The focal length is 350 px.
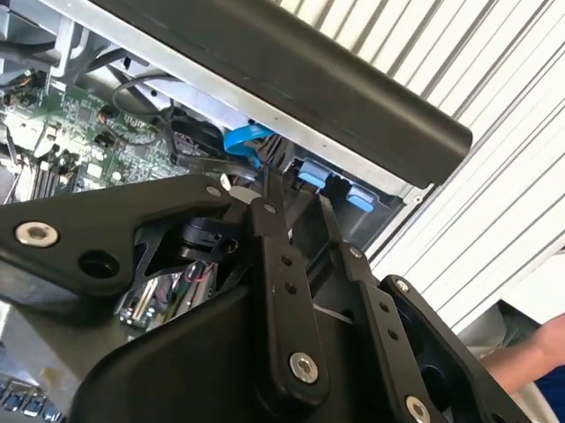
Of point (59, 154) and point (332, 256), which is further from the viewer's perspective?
point (59, 154)

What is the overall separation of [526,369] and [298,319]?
0.69 m

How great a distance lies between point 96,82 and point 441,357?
356 mm

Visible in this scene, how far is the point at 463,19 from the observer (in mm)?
289

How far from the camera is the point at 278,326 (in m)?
0.07

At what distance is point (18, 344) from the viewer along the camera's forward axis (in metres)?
0.07

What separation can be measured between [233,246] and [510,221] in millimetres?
386

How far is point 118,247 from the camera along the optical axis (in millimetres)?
73

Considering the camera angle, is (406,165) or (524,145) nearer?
(406,165)

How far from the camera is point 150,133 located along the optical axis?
336 mm

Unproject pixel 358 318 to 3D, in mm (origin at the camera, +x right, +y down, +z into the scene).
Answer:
(21, 29, 92)

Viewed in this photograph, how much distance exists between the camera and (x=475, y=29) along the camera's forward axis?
0.961ft

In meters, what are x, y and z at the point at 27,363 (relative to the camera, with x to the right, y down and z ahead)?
(-0.047, 0.029, 0.065)

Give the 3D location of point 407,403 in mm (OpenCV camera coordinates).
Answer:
(24, 37, 67)

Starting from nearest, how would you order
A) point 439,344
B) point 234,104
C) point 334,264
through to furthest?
point 439,344 → point 334,264 → point 234,104

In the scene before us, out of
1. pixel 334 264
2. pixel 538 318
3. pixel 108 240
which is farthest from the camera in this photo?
pixel 538 318

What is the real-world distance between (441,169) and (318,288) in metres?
0.10

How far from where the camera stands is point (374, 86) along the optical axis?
0.17 metres

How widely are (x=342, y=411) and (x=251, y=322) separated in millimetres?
26

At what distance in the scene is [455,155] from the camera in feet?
0.59

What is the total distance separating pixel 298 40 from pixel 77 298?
14.1 cm

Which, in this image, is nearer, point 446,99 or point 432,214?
point 446,99

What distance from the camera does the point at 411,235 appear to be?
406mm
